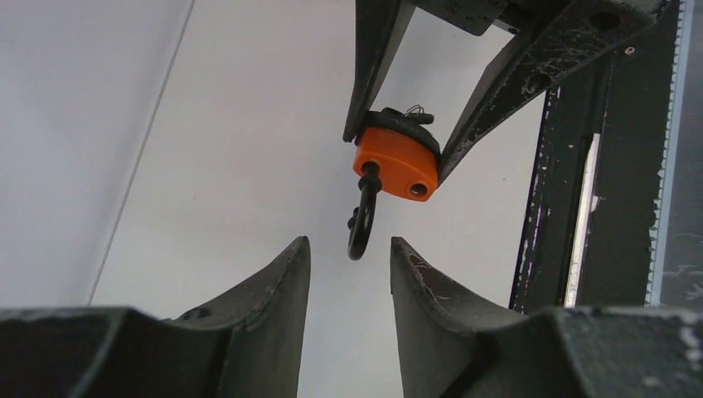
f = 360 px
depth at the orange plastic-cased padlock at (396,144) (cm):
17.6
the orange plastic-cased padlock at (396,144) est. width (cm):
4.1
